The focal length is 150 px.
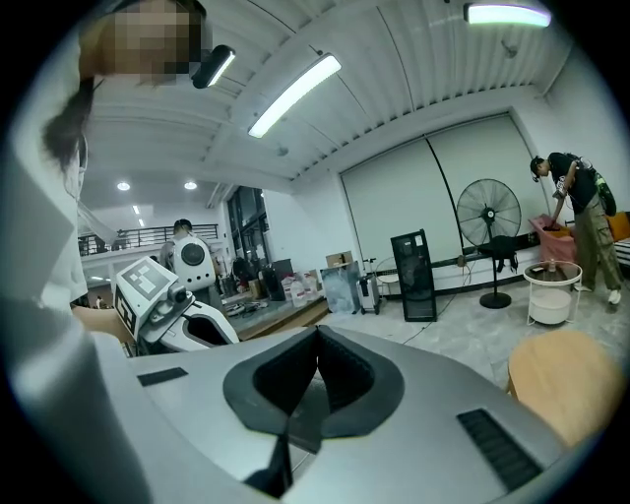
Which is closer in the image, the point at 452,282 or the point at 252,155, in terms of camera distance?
the point at 452,282

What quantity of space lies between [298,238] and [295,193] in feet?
3.678

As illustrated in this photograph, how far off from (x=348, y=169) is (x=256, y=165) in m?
1.844

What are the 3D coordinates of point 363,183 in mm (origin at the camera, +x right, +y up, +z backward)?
(893, 1371, -2684)

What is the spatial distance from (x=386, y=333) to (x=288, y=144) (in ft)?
10.317

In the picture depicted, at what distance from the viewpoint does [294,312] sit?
2.435m

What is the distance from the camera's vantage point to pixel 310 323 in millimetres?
2209

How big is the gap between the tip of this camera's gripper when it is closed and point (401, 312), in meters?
2.294

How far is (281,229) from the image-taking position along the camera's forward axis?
3.916m

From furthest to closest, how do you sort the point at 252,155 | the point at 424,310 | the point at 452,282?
1. the point at 252,155
2. the point at 452,282
3. the point at 424,310

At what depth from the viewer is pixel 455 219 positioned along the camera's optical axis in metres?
1.852

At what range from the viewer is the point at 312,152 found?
8.273ft

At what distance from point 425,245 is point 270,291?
311.5 cm

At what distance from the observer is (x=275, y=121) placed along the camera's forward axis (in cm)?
128.6

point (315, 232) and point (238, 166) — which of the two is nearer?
point (238, 166)

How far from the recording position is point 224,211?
21.497ft

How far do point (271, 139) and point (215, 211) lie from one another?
691.4 cm

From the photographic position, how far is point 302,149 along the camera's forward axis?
2.375m

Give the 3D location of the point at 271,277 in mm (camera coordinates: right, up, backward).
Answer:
(-1039, -526, -3170)

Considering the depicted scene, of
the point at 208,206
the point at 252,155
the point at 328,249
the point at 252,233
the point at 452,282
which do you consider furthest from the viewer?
the point at 208,206

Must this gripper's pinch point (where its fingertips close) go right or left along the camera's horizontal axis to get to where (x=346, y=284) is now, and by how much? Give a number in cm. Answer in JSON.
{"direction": "right", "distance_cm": 46.8}

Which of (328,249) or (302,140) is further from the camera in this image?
(328,249)

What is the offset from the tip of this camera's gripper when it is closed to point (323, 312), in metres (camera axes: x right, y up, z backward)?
(0.098, -0.989, -2.395)

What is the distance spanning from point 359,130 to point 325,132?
25.06 inches

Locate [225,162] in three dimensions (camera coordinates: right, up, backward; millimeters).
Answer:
(-1577, 1549, -2063)

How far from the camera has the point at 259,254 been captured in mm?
5269

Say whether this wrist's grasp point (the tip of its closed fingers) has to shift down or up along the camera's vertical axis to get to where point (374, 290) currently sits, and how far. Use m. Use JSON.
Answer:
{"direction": "down", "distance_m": 0.520}
